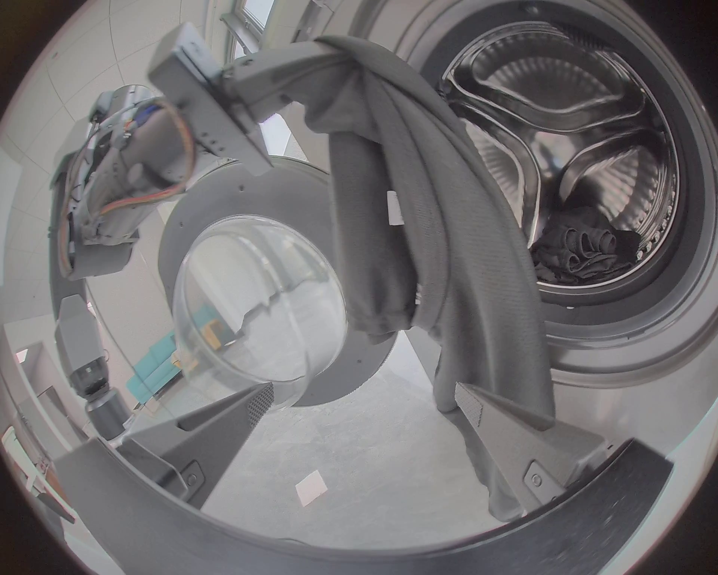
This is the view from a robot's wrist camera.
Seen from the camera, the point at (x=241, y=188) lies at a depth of 21.8 cm.
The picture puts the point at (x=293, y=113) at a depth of 23.4 cm.
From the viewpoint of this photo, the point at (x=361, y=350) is 29.7 cm away.
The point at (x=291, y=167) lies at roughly 21.2 cm from the camera.
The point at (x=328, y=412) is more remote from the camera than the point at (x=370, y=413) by 8.2 cm.
